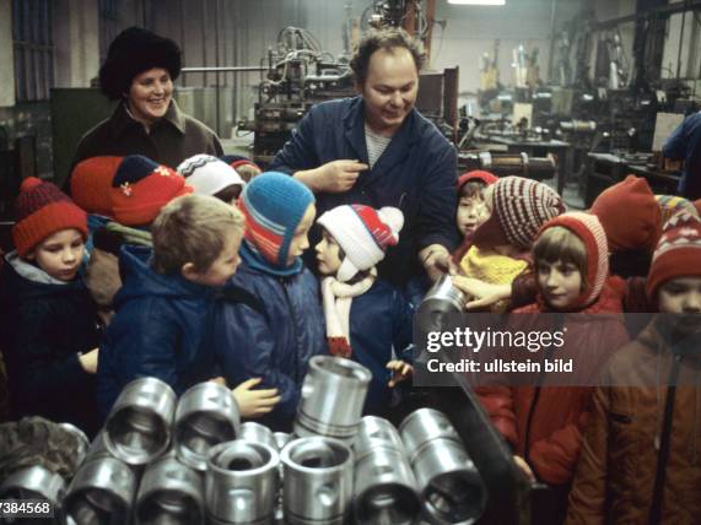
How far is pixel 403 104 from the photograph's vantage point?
61.1 inches

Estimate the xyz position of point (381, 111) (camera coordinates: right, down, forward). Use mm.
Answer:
(80, -394, 1578)

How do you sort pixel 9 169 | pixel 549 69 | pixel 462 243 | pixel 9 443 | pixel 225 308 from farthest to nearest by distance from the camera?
1. pixel 549 69
2. pixel 9 169
3. pixel 462 243
4. pixel 225 308
5. pixel 9 443

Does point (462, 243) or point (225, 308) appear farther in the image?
point (462, 243)

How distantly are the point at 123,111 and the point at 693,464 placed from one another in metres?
1.73

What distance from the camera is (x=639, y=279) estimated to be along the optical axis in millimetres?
1411

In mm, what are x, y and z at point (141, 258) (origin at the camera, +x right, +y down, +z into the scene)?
(-429, -9, 1242)

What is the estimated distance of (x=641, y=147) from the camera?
5701 mm

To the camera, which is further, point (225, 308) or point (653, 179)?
point (653, 179)

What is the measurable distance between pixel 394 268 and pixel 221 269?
683 mm

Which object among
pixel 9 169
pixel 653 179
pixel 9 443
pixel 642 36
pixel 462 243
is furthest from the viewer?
pixel 642 36

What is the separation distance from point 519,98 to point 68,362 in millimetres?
9919

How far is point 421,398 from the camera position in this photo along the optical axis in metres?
1.47

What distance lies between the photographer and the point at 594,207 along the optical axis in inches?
62.6

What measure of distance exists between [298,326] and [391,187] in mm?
574

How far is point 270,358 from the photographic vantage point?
4.11ft

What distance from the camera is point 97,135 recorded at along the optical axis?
1.87 meters

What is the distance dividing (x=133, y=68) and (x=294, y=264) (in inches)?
33.3

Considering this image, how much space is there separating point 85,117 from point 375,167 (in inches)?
106

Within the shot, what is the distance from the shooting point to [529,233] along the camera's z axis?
4.79ft

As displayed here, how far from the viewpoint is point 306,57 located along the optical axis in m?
3.64

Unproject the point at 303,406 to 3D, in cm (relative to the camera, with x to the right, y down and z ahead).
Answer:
(-8, 25, 105)
